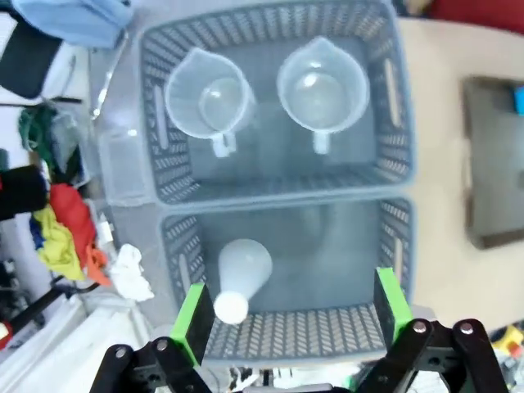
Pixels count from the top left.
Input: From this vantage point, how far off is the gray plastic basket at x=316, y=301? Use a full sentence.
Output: The gray plastic basket at x=316, y=301 sits 472 mm from the camera.
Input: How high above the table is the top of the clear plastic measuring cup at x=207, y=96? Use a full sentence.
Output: The top of the clear plastic measuring cup at x=207, y=96 is 121 mm above the table.
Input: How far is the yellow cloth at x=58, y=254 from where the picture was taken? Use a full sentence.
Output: From the lens, the yellow cloth at x=58, y=254 is about 1201 mm away.
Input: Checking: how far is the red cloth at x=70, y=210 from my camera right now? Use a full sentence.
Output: From the viewpoint of this photo, the red cloth at x=70, y=210 is 1229 mm away.
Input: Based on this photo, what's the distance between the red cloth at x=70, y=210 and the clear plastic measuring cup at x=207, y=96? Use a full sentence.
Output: The distance from the red cloth at x=70, y=210 to the clear plastic measuring cup at x=207, y=96 is 1198 mm.
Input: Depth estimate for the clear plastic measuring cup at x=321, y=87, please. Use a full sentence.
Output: The scene depth at the clear plastic measuring cup at x=321, y=87 is 400 mm.
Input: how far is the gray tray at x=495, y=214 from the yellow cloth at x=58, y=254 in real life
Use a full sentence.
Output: The gray tray at x=495, y=214 lies at a distance from the yellow cloth at x=58, y=254 of about 1641 mm.
